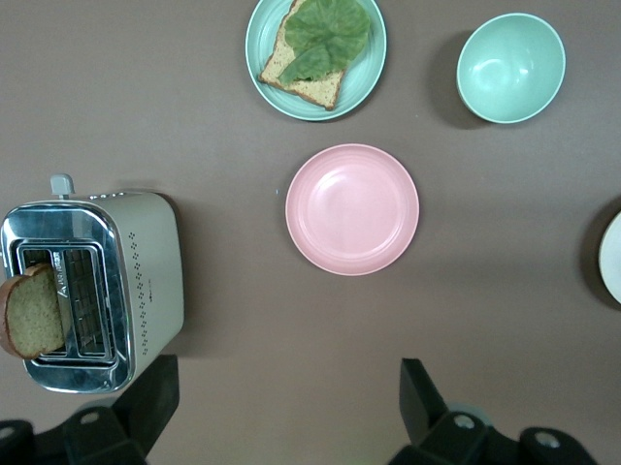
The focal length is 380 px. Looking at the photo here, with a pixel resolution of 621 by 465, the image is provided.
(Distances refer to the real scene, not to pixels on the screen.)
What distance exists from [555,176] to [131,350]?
63.8 cm

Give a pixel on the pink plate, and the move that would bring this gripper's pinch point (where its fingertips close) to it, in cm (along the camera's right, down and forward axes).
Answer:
(352, 210), offset (7.1, -10.3, 42.1)

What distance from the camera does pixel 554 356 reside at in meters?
0.598

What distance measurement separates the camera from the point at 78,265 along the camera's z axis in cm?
46.2

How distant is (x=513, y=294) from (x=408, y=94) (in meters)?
0.350

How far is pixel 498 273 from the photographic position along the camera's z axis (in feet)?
1.912

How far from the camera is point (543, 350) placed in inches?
23.53

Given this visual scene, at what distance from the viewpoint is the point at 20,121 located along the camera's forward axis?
1.971ft

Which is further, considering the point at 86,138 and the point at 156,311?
the point at 86,138

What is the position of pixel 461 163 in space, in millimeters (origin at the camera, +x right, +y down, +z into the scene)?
(221, -110, 559)

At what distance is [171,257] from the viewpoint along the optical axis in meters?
0.568

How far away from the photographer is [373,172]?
57.1cm

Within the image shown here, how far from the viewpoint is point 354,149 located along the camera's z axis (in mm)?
560

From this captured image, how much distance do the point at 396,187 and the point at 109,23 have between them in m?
0.500

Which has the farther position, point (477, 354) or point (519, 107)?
point (477, 354)

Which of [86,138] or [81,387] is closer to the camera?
[81,387]

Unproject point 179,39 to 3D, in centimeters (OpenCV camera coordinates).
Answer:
(-20.0, -29.7, 55.9)

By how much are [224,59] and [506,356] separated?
25.33 inches
